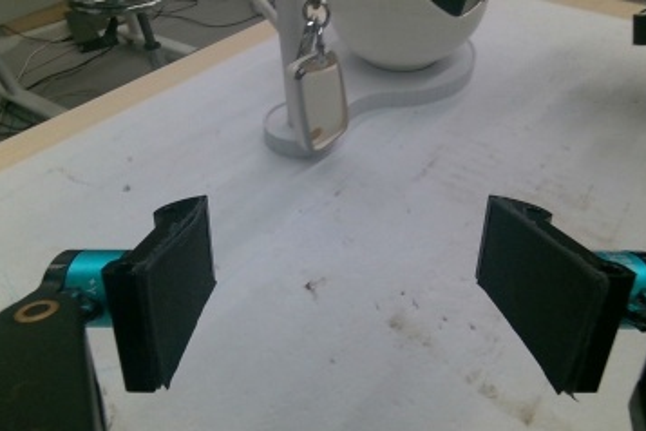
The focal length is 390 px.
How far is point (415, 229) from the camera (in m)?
0.247
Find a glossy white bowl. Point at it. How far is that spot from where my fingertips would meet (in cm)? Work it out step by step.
Where the fingertips would meet: at (346, 224), depth ~ 11.2 cm
Glossy white bowl: at (400, 33), depth ~ 29.9 cm
Ahead = object depth - fingertip depth = 29.9 - 11.2 = 18.7 cm
Right of the fingertips ~ 5.8 cm
Down from the fingertips ~ -14.3 cm
Distance = sqrt(ahead**2 + right**2 + down**2) = sqrt(18.7**2 + 5.8**2 + (-14.3)**2) = 24.2 cm
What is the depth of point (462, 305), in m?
0.212
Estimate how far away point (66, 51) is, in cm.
182.7
